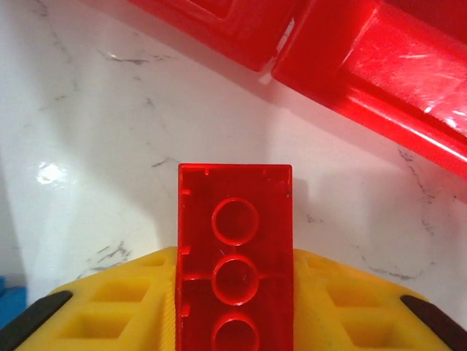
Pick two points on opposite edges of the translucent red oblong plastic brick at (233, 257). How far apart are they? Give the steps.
True span ≈ 3.2 cm
Opposite edges: (178, 257), (292, 257)
Span in the image = 292 - 178 = 114 px
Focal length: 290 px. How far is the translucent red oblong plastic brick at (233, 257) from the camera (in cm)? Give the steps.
Distance from the camera = focal length * true span / span in the image = 290 * 3.2 / 114 = 8.1 cm
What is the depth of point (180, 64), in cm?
10.7
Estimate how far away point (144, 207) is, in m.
0.100
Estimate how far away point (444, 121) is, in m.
0.079
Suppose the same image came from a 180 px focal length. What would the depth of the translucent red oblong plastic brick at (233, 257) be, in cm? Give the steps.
Distance from the camera = focal length * true span / span in the image = 180 * 3.2 / 114 = 5.1 cm
